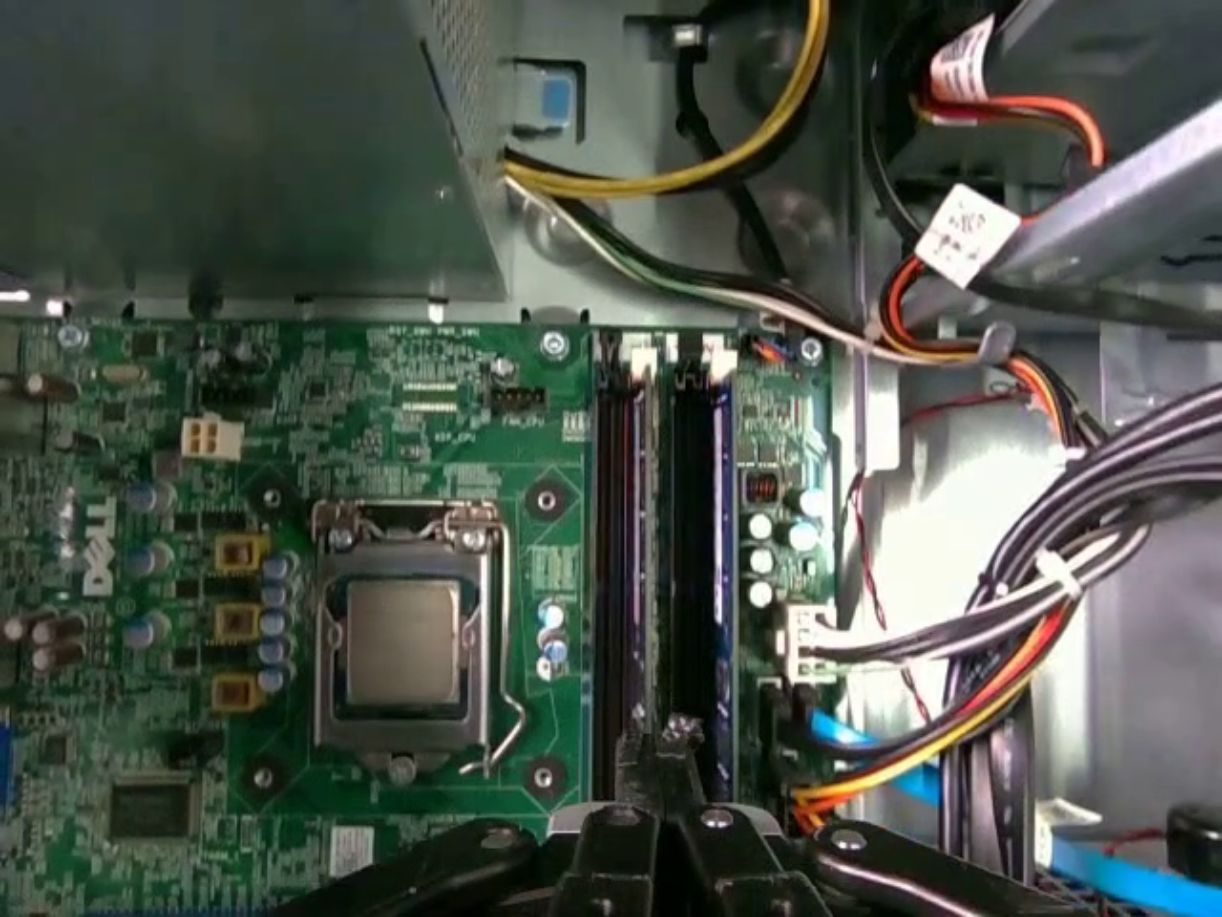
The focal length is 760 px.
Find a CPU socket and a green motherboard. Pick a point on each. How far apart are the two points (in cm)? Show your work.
CPU socket: pixel (405, 640), depth ≈ 20.1 cm
Green motherboard: pixel (174, 402), depth ≈ 20.8 cm
Difference across the image ≈ 9.2 cm
Depth difference = 20.8 - 20.1 = 0.7 cm
Total distance = sqrt(difference across the image^2 + depth difference^2) = sqrt(9.2^2 + 0.7^2) = 9.2 cm
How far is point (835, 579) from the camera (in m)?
0.220
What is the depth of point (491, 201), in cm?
17.8
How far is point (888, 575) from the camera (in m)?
0.227
